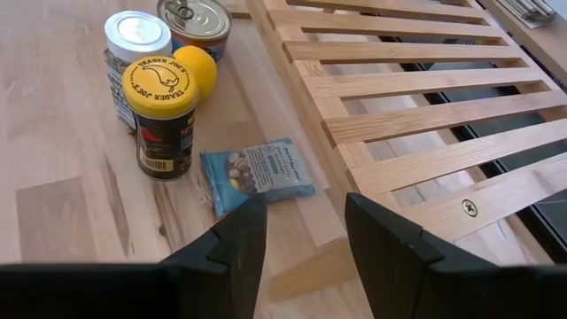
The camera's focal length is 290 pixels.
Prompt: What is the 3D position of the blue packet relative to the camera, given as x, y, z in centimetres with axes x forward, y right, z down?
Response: [28.3, -1.9, 0.9]

